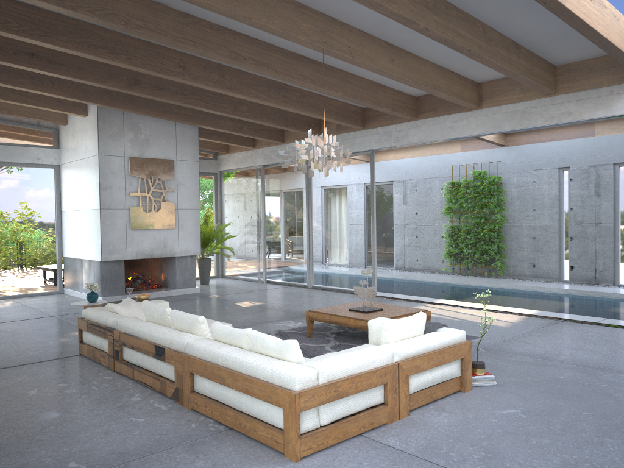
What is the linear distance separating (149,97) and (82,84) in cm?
132

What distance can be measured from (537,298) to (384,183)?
632cm

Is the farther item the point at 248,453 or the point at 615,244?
the point at 615,244

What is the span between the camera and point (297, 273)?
1182 cm

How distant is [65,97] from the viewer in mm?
8743

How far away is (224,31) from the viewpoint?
6574 mm

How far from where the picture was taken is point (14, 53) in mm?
7141

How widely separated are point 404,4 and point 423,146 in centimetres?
942

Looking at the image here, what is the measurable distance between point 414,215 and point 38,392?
36.9 feet

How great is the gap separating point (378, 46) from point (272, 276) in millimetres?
6902

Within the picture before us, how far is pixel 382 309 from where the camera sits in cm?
655

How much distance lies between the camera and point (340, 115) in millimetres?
9595

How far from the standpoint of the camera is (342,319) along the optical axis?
6.20 meters

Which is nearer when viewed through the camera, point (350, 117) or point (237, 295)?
point (350, 117)

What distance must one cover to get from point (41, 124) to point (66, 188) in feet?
4.67

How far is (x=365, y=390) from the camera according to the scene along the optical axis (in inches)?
147

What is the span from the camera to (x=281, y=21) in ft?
18.6

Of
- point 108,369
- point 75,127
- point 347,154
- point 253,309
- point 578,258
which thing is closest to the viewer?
point 108,369

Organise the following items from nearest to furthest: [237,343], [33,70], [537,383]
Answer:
1. [237,343]
2. [537,383]
3. [33,70]

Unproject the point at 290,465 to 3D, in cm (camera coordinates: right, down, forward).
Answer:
(-13, 138, 323)

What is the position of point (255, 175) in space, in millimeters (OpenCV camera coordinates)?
(-1326, -1369, 12710)

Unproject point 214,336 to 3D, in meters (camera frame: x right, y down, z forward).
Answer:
(-0.77, 0.81, 4.29)

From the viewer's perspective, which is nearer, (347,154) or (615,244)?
(347,154)
